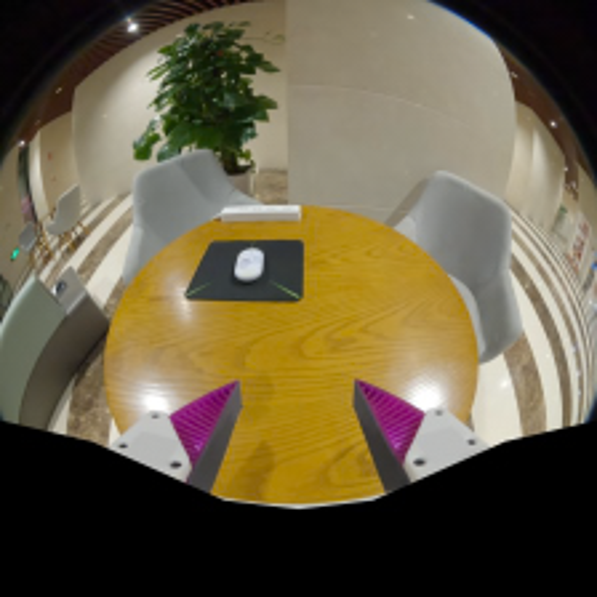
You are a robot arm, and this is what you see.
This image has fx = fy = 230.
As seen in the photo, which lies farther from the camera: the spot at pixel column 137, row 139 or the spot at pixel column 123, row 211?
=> The spot at pixel column 123, row 211
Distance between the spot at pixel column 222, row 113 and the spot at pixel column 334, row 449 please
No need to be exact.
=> 1.90 meters
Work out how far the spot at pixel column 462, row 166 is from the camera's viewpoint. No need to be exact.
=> 0.89 meters
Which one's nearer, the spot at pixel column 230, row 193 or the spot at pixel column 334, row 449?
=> The spot at pixel column 334, row 449
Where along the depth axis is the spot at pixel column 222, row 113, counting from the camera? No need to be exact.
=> 1.20 meters
